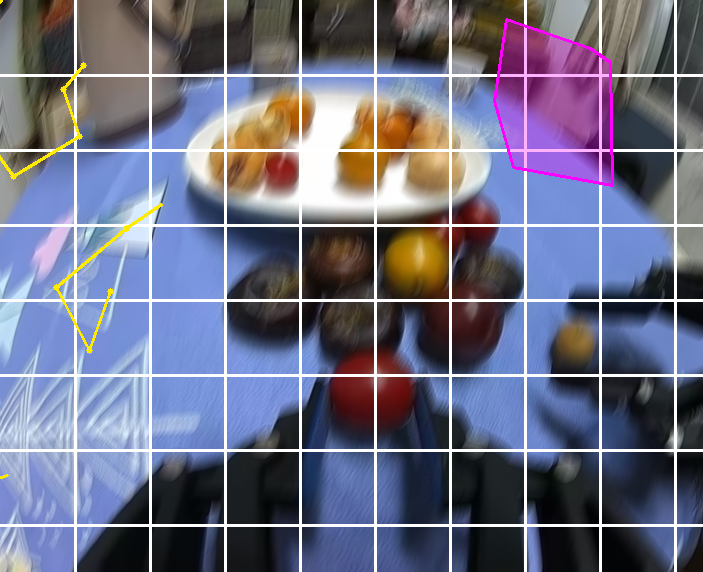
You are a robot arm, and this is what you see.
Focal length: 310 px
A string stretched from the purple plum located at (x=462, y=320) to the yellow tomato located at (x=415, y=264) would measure 40 mm.
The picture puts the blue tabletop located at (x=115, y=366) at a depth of 135 mm.
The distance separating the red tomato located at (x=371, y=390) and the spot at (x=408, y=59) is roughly 1582 mm.
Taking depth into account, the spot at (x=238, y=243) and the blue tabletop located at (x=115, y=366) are 110 mm apart.
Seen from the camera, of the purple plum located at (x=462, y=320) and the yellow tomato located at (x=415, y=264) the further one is the yellow tomato.
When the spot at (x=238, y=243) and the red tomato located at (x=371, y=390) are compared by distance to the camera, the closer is the red tomato located at (x=371, y=390).
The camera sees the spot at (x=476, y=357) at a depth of 137 mm.
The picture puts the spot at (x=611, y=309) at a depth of 134 mm.
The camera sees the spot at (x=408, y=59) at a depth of 1195 mm.
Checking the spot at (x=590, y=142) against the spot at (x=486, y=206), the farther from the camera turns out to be the spot at (x=590, y=142).
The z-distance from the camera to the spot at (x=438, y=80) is 548 mm.
